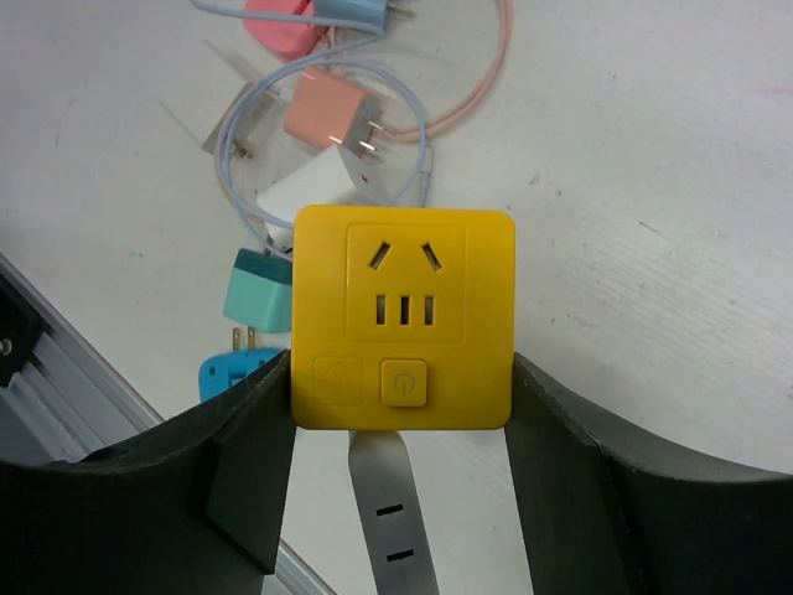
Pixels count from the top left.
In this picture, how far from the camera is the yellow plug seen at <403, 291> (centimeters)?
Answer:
12 cm, roughly.
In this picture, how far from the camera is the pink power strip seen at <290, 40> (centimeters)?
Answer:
31 cm, roughly.
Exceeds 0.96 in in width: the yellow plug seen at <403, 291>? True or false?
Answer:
true
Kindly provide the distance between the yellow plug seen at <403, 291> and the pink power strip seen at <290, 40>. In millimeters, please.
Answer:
It's about 259 mm.
